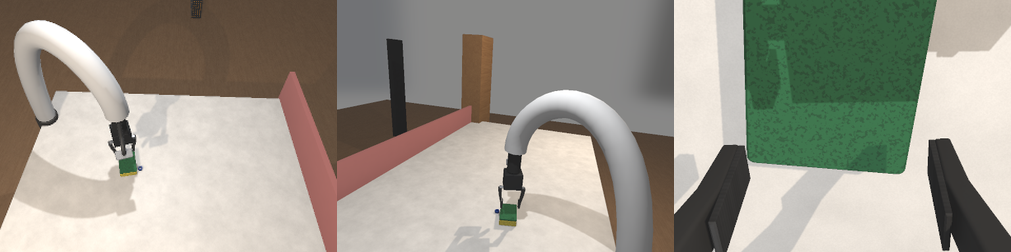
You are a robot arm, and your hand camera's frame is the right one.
Question: please estimate depth for the sponge @ (835, 28)
Answer: ~161 mm

Question: Which is closer to where the photo was taken from, pixel (707, 128) or pixel (795, 37)?
Answer: pixel (795, 37)

Question: Estimate the distance that separates the sponge @ (835, 28) and pixel (770, 183).
Answer: ~100 mm

